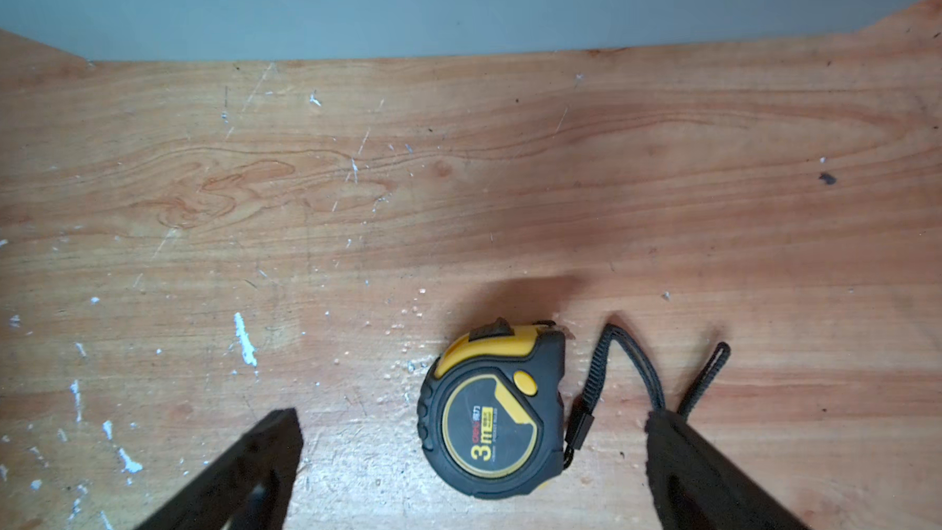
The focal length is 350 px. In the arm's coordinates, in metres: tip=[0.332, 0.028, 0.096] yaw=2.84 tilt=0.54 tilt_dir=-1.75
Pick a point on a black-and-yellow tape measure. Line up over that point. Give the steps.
Black-and-yellow tape measure: pixel (495, 432)
Spot straight below the gripper: (489, 373)
Gap right in the image ≈ 0.002 m
Gap up in the image ≈ -0.021 m
Image right, in the arm's axes = (cos(yaw), sin(yaw)) = (cos(2.84), sin(2.84)) = (-0.955, 0.297)
Image up, in the arm's axes = (-sin(yaw), cos(yaw)) = (-0.297, -0.955)
Move = gap right * image right + gap up * image up = 0.002 * (-0.955, 0.297) + (-0.021) * (-0.297, -0.955) = (0.004, 0.021) m
New position = tip + move = (0.332, 0.028) + (0.004, 0.021) = (0.336, 0.049) m
Length of the move = sqrt(0.004^2 + 0.021^2) = 0.021 m
Lined up to begin with (within 0.02 m)? 0.021 >= 0.02, so no
